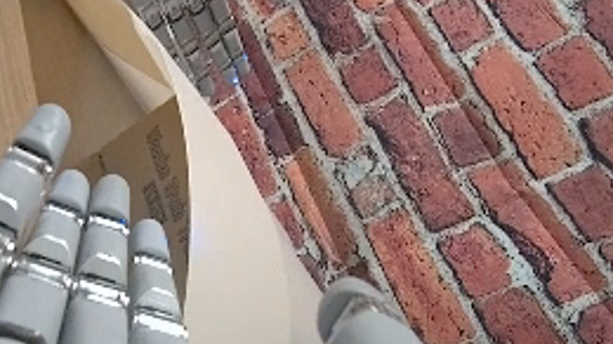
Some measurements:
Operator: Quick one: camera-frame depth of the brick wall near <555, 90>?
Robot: 82 cm.
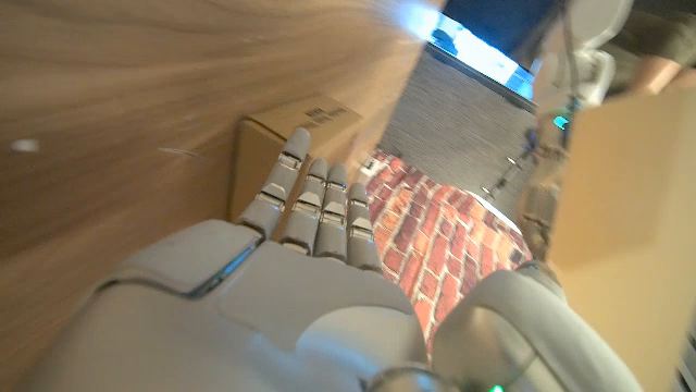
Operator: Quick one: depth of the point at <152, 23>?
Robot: 12 cm.
